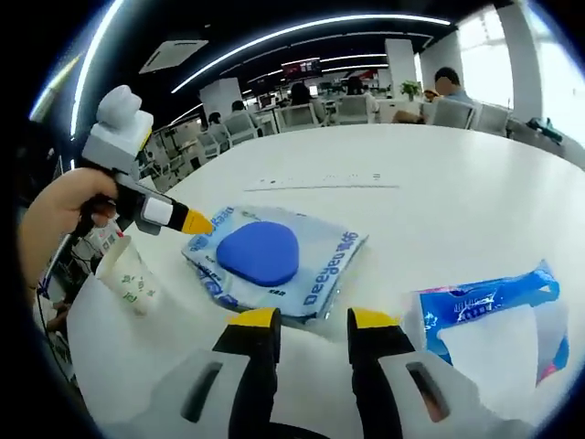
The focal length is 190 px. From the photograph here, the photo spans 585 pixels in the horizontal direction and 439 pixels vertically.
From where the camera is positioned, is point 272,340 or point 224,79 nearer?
point 272,340

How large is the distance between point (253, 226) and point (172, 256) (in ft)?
0.541

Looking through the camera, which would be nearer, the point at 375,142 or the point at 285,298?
the point at 285,298

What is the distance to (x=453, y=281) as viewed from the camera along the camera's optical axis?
140 mm

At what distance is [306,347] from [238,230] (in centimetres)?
16.3

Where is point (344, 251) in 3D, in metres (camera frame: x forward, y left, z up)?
(0.181, -0.033, -0.027)

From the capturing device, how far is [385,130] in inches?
25.11

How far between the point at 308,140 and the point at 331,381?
2.269 feet

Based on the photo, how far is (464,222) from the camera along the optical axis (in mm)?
194

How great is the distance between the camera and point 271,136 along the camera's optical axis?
0.903 meters

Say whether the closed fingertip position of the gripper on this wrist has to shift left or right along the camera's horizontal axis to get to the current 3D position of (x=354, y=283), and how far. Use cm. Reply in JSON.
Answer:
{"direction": "right", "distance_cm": 3.0}

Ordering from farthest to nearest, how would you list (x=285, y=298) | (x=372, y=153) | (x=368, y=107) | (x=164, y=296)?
(x=368, y=107) > (x=372, y=153) > (x=164, y=296) > (x=285, y=298)

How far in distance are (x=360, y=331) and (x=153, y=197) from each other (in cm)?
20.2

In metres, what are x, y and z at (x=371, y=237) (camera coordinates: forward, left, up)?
(0.212, -0.070, -0.016)

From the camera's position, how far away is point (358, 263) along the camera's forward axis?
0.610ft

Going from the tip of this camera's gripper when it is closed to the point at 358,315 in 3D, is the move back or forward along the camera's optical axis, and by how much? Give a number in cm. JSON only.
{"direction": "back", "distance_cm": 3.0}

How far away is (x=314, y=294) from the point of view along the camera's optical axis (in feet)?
0.482

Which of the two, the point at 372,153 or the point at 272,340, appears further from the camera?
the point at 372,153

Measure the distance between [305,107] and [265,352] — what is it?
9.258ft

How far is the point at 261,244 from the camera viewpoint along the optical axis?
205mm

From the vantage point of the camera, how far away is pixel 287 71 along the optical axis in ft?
9.938

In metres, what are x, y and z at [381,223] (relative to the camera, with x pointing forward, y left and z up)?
(0.226, -0.088, -0.001)

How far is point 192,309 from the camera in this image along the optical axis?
0.559 ft

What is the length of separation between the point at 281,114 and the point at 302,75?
1502 mm

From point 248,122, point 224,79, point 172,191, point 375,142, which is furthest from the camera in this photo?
point 224,79

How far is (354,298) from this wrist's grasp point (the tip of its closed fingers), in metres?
0.040

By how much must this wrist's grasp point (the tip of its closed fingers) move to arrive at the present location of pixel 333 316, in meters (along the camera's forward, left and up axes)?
(0.017, -0.008, -0.022)
